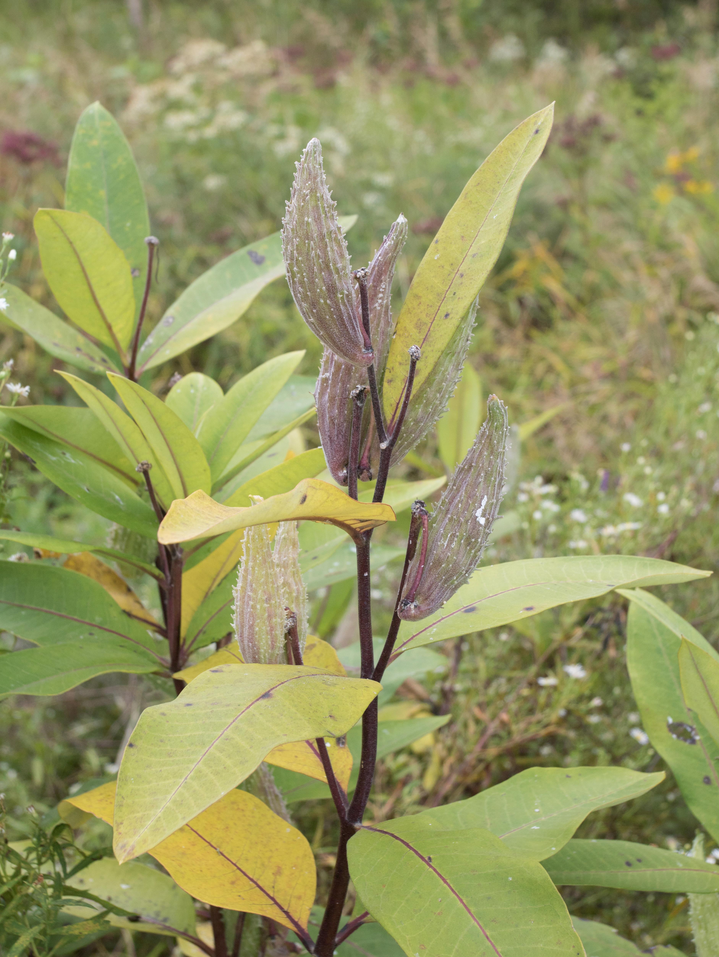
- true length of the broad lance-shaped leaf seen at (461, 257): 13cm
- true length of the milkweed seed pod seen at (353, 375): 10cm
- the yellow leaf seen at (232, 855) observed depth: 46cm
- the yellow leaf seen at (232, 855) measured width: 5cm
- the milkweed seed pod seen at (353, 375) breadth: 2cm
- the broad lance-shaped leaf seen at (461, 257) observed depth: 41cm
